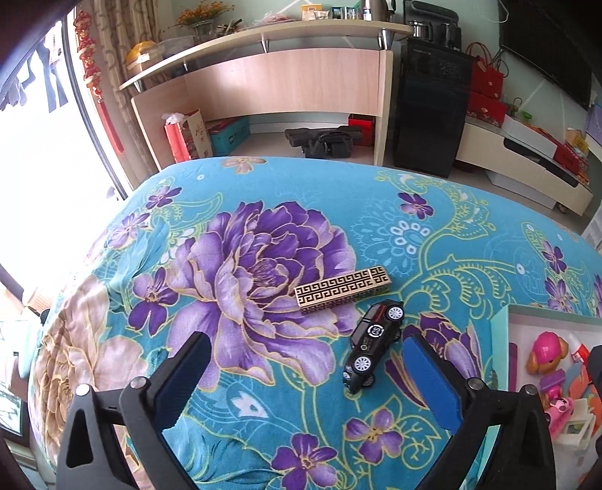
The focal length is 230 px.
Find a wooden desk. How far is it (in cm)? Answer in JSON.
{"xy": [285, 83], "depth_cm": 98.1}
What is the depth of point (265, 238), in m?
0.237
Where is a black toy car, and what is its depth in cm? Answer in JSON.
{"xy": [373, 346], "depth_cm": 13.8}
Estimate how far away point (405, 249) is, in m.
0.214
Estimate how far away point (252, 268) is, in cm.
21.7
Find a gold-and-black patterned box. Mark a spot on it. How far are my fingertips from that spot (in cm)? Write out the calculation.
Where the fingertips would meet: at (305, 326), depth ~ 13.1 cm
Gold-and-black patterned box: at (341, 289), depth ~ 18.4 cm
Ahead = object depth - fingertip depth = 18.4 - 13.1 = 5.3 cm
Right of the fingertips ~ 3.0 cm
Down from the fingertips ~ -1.6 cm
Distance = sqrt(ahead**2 + right**2 + down**2) = sqrt(5.3**2 + 3.0**2 + (-1.6)**2) = 6.3 cm
